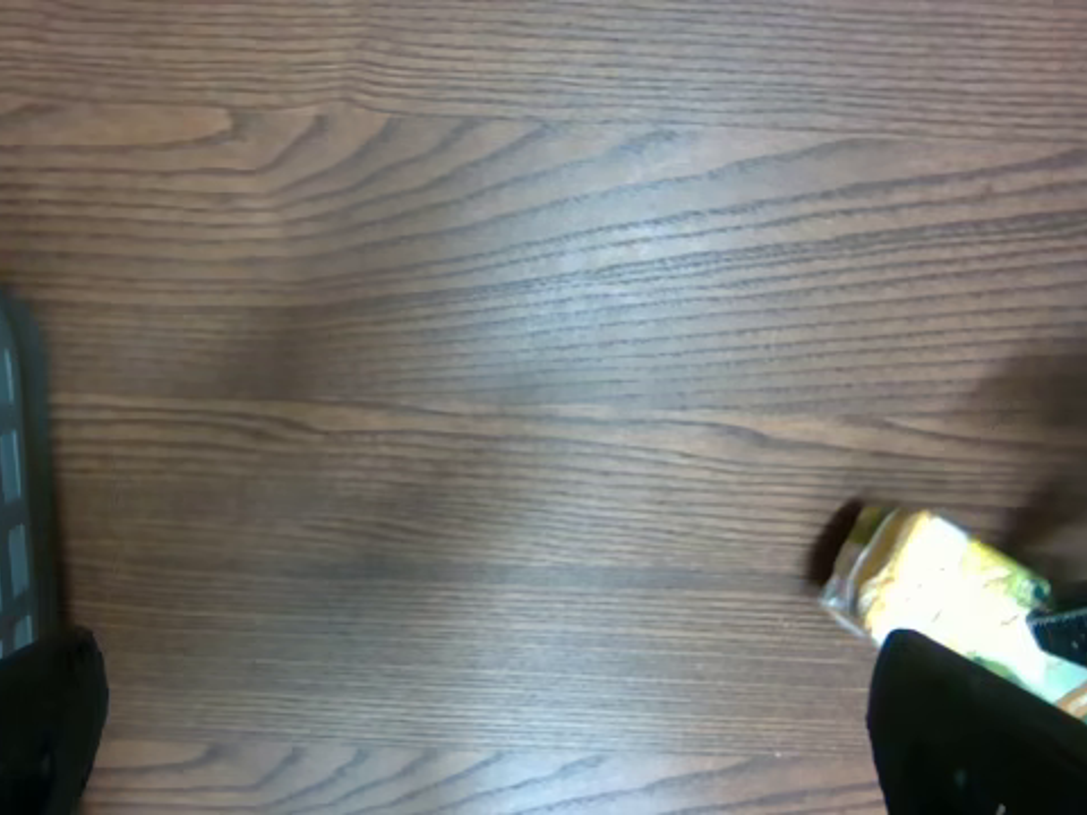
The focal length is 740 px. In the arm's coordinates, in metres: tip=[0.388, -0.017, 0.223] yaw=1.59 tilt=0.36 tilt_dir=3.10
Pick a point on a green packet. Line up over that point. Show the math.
Green packet: pixel (922, 580)
Spot straight below the gripper: (461, 435)
Gap right in the picture ≈ 0.184 m
Gap up in the picture ≈ -0.051 m
Picture right, in the arm's axes = (cos(yaw), sin(yaw)) = (cos(1.59), sin(1.59)) = (-0.019, 1.000)
Picture up, in the arm's axes = (-sin(yaw), cos(yaw)) = (-1.000, -0.019)
Move = gap right × picture right + gap up × picture up = 0.184 × (-0.019, 1.000) + (-0.051) × (-1.000, -0.019) = (0.048, 0.185) m
New position = tip + move = (0.388, -0.017) + (0.048, 0.185) = (0.436, 0.168) m
Length of the move = √(0.048² + 0.185²) = 0.191 m
Already lined up (within 0.02 m)? 0.191 ≥ 0.02, so no
